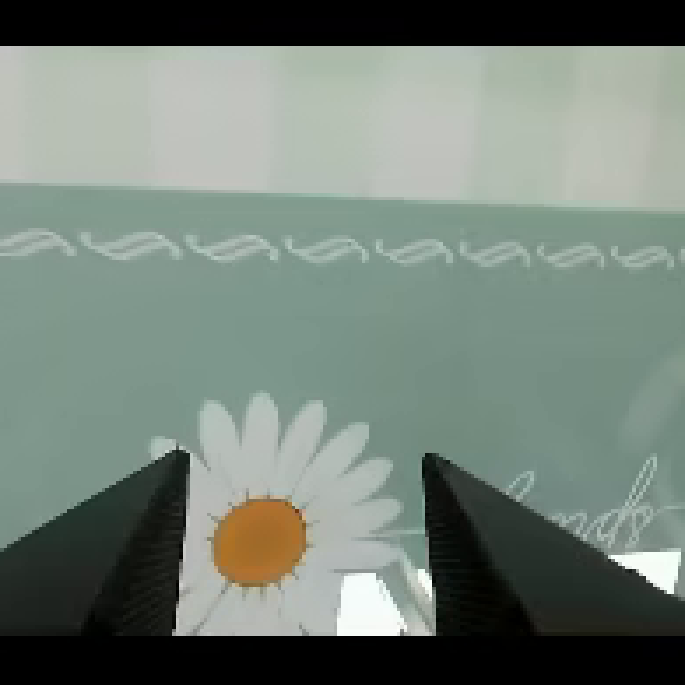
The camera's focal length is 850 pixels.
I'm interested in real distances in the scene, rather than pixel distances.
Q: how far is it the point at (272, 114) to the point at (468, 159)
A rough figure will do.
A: Roughly 78 millimetres
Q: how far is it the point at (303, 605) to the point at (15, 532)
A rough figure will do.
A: Roughly 118 millimetres
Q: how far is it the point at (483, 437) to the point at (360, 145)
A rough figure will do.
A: Roughly 132 millimetres
